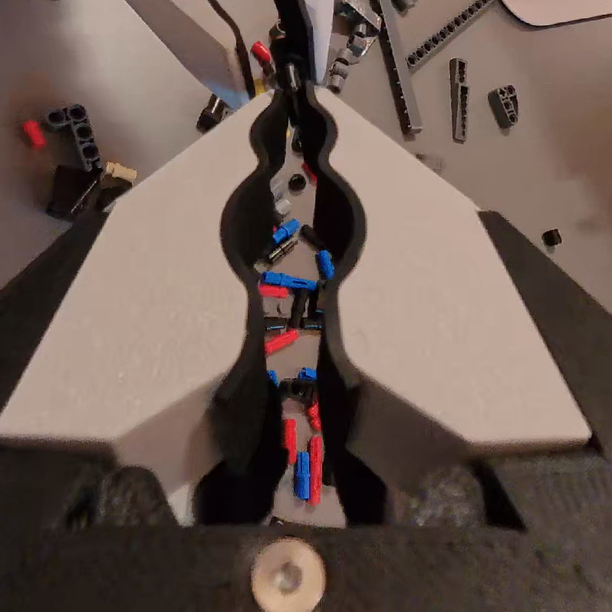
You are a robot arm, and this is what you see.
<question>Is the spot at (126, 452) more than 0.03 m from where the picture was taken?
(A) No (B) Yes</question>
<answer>(B)</answer>
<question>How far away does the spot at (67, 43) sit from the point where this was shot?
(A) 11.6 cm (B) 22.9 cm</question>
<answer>(B)</answer>
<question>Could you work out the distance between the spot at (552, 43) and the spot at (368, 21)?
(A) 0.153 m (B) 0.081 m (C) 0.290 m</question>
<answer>(A)</answer>
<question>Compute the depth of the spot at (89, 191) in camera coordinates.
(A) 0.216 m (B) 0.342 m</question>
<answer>(A)</answer>
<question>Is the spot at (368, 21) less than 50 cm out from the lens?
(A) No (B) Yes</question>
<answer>(B)</answer>
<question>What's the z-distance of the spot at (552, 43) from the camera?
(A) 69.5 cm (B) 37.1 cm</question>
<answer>(B)</answer>
